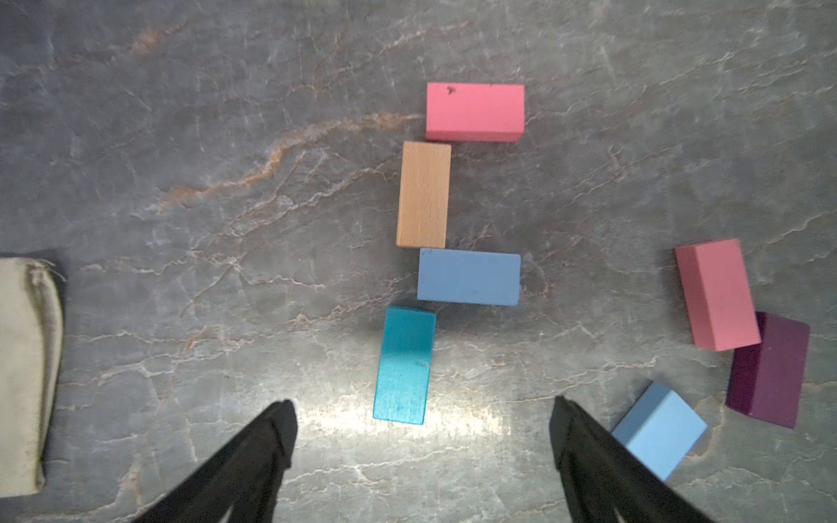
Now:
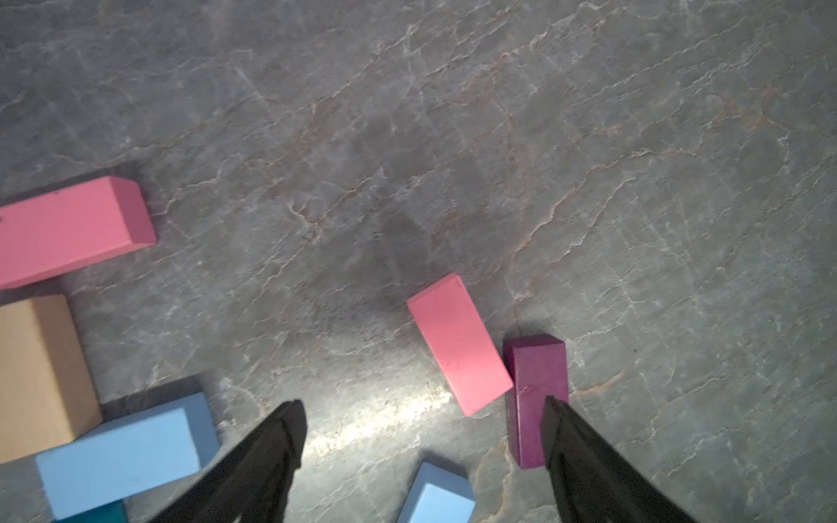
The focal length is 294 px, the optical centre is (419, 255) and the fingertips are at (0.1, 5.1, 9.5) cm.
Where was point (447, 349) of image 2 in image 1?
[717, 295]
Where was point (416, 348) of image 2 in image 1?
[671, 288]
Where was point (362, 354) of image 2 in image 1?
[629, 276]
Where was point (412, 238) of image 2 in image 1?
[690, 203]
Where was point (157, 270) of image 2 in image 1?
[509, 160]
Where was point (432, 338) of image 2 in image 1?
[707, 278]
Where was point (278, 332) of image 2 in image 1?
[575, 235]
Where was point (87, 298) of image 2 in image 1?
[460, 162]
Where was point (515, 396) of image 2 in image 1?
[758, 353]
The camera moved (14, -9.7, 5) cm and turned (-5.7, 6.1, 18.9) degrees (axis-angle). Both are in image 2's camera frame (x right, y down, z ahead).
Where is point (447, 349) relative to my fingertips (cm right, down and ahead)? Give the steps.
Match in image 1: (717, 295)
Lens distortion: small
With the camera's turn undone = (717, 295) rotated by (5.7, -6.1, -18.9) degrees = (654, 179)
Disparity in x = 654 - 447 = 207 px
Pixels from centre = 654 - 419 = 235 px
Depth = (focal length * move right - pixels from centre * move ahead) / disparity = (294 * 14 - 235 * 5) / 207 = (4116 - 1175) / 207 = 2941 / 207 = 14.2 cm
Right of the camera ≈ 1.4 cm
Down from the camera ≈ 4.2 cm
Offset = (right, down, depth) - fingertips = (1.4, 4.2, 14.2) - (0.1, 5.1, 9.5) = (1.3, -0.9, 4.7) cm
Would closing now pinch that exact spot? no
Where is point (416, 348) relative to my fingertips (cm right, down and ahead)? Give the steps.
Match in image 1: (671, 288)
Lens distortion: small
With the camera's turn undone = (671, 288) rotated by (5.7, -6.1, -18.9) degrees = (616, 185)
Disparity in x = 616 - 416 = 200 px
Pixels from centre = 616 - 419 = 197 px
Depth = (focal length * move right - pixels from centre * move ahead) / disparity = (294 * 14 - 197 * 5) / 200 = (4116 - 985) / 200 = 3131 / 200 = 15.7 cm
Right of the camera ≈ -0.1 cm
Down from the camera ≈ 4.6 cm
Offset = (right, down, depth) - fingertips = (-0.1, 4.6, 15.7) - (0.1, 5.1, 9.5) = (-0.2, -0.5, 6.2) cm
Would closing now pinch that exact spot? no
